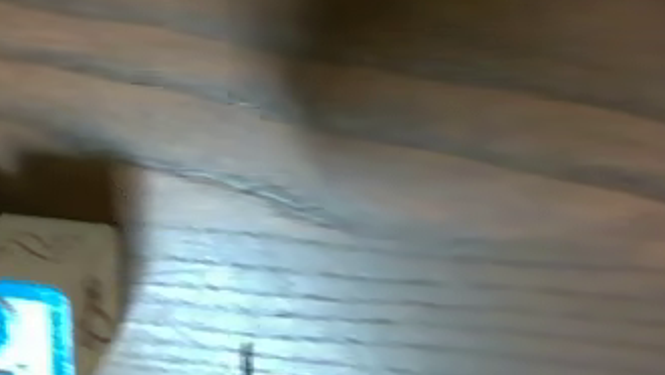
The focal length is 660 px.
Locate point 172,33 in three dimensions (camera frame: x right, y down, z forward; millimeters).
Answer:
(-32, -30, 126)

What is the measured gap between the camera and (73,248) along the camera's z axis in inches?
4.97

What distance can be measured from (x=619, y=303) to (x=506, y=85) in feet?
0.171

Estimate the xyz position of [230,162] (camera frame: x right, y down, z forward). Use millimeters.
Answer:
(-21, -5, 135)

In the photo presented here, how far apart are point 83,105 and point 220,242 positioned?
41mm

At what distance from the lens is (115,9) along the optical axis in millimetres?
124

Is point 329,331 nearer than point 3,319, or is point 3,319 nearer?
point 3,319

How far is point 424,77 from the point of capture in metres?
0.129

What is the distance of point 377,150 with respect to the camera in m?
0.134

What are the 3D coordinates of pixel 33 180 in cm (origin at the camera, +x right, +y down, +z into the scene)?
(-6.6, -0.2, 13.6)

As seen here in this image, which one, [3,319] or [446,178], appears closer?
[3,319]

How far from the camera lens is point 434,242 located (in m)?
0.140

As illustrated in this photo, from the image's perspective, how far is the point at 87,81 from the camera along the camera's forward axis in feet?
0.423

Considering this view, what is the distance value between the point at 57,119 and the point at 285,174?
0.050 m

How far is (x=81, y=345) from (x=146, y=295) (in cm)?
2.6

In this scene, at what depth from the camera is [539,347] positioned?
14.8 centimetres

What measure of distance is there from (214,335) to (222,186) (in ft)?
0.120

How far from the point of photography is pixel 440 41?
12.7cm

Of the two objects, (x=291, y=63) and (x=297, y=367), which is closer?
(x=291, y=63)

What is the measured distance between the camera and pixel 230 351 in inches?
5.87
